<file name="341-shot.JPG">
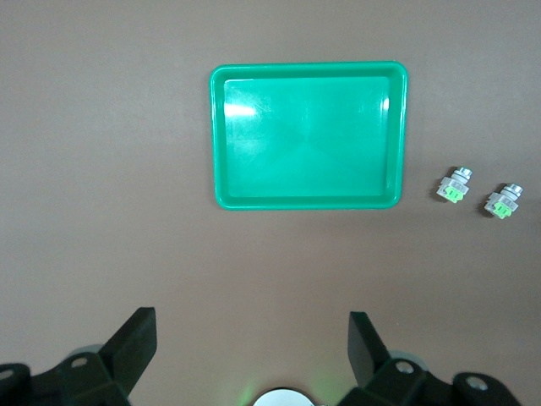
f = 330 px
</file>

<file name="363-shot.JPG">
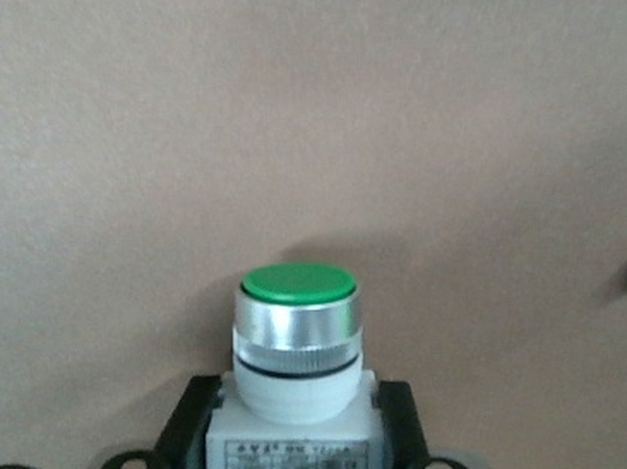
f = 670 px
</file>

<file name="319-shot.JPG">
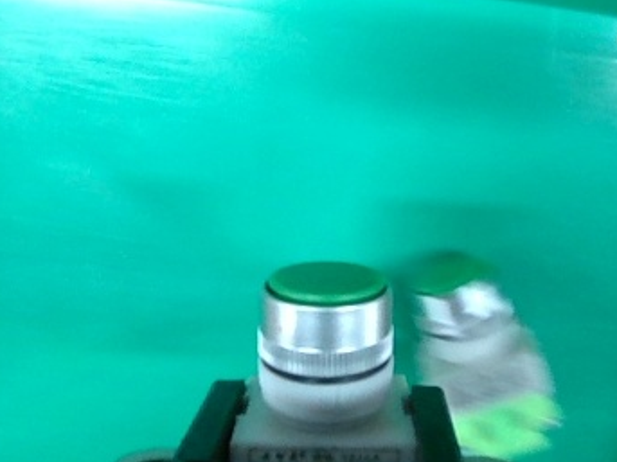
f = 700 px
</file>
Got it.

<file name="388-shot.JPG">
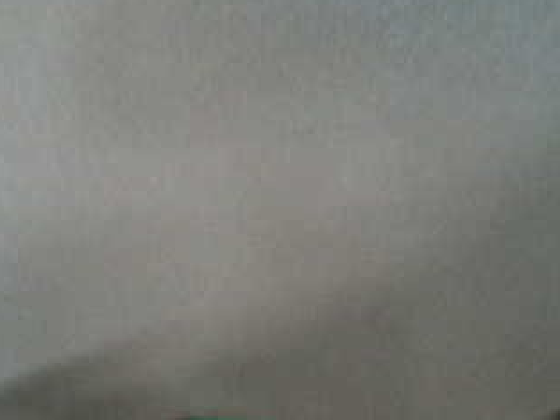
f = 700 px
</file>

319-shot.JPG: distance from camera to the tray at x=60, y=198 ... 0.242 m
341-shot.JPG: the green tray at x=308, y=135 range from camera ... 0.595 m
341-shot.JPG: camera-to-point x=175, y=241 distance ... 0.646 m
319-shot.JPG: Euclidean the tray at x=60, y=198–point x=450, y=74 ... 0.137 m
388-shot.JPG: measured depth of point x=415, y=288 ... 0.159 m
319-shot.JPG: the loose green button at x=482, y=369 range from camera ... 0.221 m
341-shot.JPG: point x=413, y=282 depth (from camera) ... 0.655 m
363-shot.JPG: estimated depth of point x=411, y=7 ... 0.149 m
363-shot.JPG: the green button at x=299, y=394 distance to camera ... 0.139 m
